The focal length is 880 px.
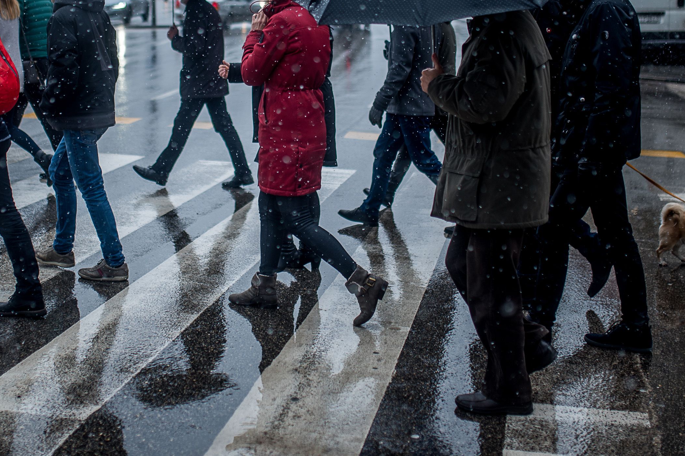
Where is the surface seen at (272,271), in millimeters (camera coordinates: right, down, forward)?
(-391, 242, 4872)

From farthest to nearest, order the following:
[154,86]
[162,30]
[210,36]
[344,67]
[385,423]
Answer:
[162,30] → [344,67] → [154,86] → [210,36] → [385,423]

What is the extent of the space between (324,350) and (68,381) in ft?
3.98

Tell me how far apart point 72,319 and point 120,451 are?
1.55 metres

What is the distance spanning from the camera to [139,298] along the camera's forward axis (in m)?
5.01

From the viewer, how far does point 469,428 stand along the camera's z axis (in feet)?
11.6

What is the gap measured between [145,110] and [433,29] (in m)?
9.13

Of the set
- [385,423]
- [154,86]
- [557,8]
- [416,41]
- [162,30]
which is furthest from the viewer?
[162,30]

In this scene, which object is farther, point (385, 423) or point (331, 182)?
point (331, 182)

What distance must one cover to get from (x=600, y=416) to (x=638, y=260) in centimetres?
95

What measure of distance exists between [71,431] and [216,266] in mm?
2263

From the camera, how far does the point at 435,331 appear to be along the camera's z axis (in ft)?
15.0

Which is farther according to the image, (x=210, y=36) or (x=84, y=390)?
(x=210, y=36)

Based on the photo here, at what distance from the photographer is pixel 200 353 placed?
4.24 metres

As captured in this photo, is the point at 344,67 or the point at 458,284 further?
the point at 344,67

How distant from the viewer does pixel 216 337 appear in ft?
14.6

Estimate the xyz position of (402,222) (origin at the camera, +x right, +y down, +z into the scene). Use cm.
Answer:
(46, -4, 679)

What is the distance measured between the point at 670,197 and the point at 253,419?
17.2ft

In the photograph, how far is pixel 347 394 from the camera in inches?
150

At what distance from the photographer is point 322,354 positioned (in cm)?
426

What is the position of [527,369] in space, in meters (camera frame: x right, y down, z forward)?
(0.80, 0.61, 3.82)

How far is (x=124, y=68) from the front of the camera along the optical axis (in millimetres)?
17537

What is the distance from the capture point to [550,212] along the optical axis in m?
4.28
